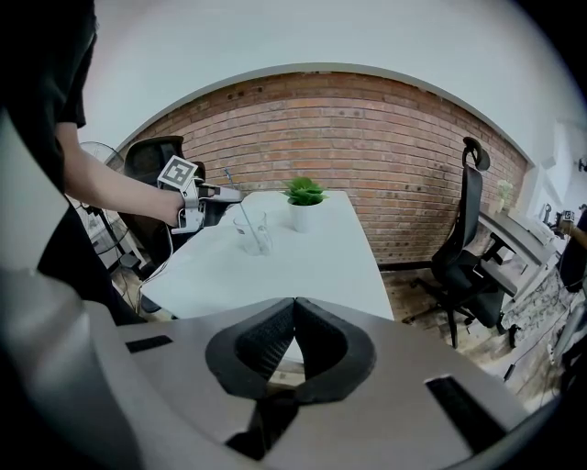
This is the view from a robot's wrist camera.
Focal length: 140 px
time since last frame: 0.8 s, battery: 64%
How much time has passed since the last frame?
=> It has been 0.8 seconds since the last frame.
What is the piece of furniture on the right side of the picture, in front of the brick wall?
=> It is a black office chair with a headrest.
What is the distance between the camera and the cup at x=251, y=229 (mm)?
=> 313mm
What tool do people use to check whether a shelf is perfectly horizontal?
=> A spirit level
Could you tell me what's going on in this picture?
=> A person holds a device with a square black-and-white marker over a white table with a potted plant and a clear container on it, in a room with a brick wall.
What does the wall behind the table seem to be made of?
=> Reddish-brown bricks
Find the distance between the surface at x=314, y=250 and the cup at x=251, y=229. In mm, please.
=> 171mm
